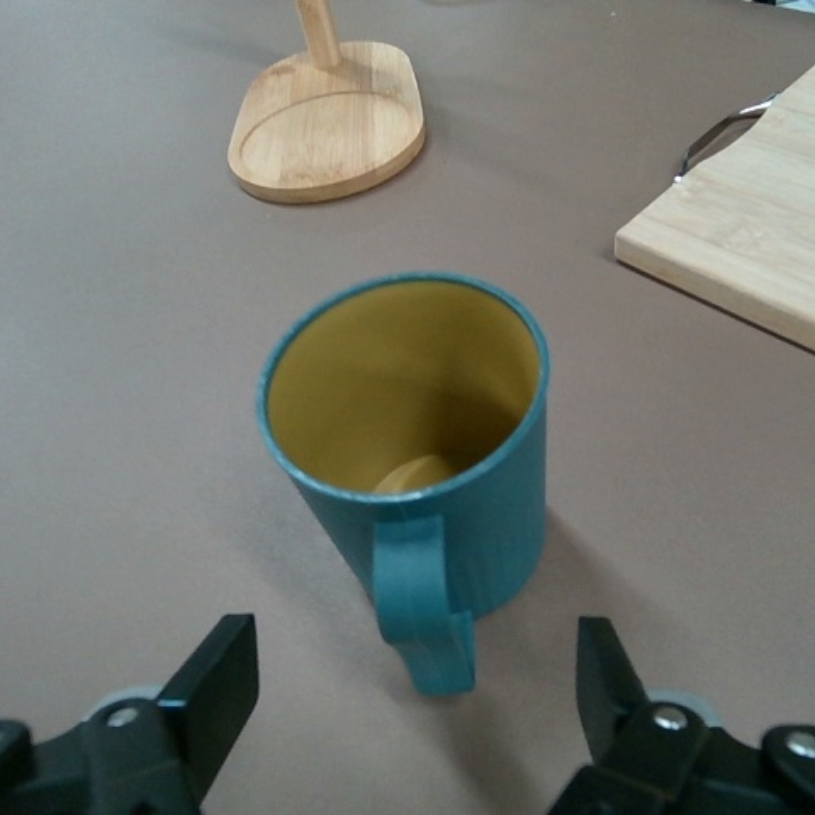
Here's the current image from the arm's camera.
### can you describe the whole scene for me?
an empty teal mug with a yellow interior stands on a plain greyish-brown surface, its handle pointing toward the camera. behind it is a light wooden base with an upright post, and on the right is part of a pale wooden board with a metal handle. two black gripper fingers come in from the bottom corners.

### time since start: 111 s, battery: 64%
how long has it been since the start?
it's been 111 seconds.

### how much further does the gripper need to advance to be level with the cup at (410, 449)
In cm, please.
11.4

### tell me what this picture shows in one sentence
a teal mug with a yellow inside sits on a greyish-brown surface between two black gripper fingers, with some wooden items behind it.

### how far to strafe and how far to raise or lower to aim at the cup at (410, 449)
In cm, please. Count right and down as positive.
[-0.9, -3.8]

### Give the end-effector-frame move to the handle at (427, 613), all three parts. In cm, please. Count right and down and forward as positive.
[0.3, -1.4, -0.4]

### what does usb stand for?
universal serial bus

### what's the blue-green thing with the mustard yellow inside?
it's a mug.

